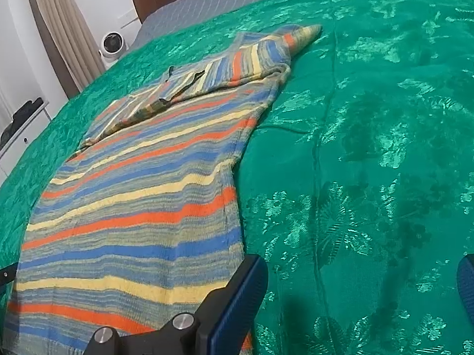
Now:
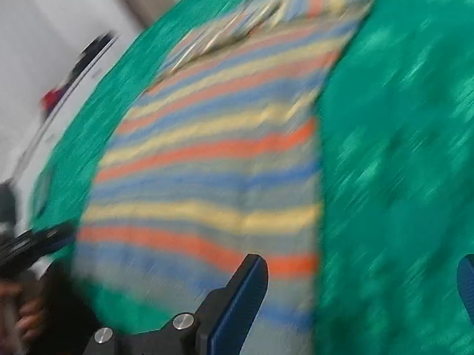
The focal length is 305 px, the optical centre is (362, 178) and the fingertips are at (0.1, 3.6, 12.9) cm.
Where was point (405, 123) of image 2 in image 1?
[330, 178]
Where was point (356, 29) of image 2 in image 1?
[276, 92]
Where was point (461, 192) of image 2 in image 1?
[398, 240]
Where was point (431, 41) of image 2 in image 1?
[352, 97]
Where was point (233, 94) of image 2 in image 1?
[154, 161]
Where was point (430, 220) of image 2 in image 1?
[368, 274]
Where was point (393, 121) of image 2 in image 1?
[317, 177]
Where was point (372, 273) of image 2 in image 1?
[315, 338]
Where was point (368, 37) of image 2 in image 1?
[288, 99]
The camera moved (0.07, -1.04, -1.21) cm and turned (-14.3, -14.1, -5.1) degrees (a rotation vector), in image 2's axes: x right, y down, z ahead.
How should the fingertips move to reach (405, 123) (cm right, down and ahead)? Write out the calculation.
Same point in image 1: (330, 178)
Lens distortion: small
Corrected for the turn = (330, 178) rotated by (14.3, 14.1, 5.1) degrees = (410, 100)
Shift in y = 100 − 123 = -23 px
Pixels from centre = 100 − 178 = -78 px
Depth = (focal length × move down − pixels from centre × move ahead) ÷ shift = (305 × (-1.04) − (-78) × (-1.21)) ÷ (-23) = (-317.2 − 94.38) ÷ (-23) = -411.58 ÷ (-23) = 17.9 cm
Right of the camera = (x − centre x) × depth ÷ focal length = (405 − 362) × 17.9 ÷ 305 = 2.5 cm
Down from the camera = (y − centre y) × depth ÷ focal length = (123 − 178) × 17.9 ÷ 305 = -3.2 cm
Offset = (right, down, depth) − fingertips = (2.5, -3.2, 17.9) − (0.1, 3.6, 12.9) = (2.4, -6.8, 5.0) cm
Would closing now pinch that exact spot? no
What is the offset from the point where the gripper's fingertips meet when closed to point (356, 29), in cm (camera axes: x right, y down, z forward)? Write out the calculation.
Same point in image 1: (276, 92)
Lens distortion: too large to triangulate
Estimated depth ≈ 27.2 cm
Right of the camera ≈ -0.6 cm
Down from the camera ≈ -14.5 cm
Offset = (right, down, depth) − fingertips = (-0.6, -14.5, 27.2) − (0.1, 3.6, 12.9) = (-0.7, -18.1, 14.3) cm
Would closing now pinch that exact spot? no
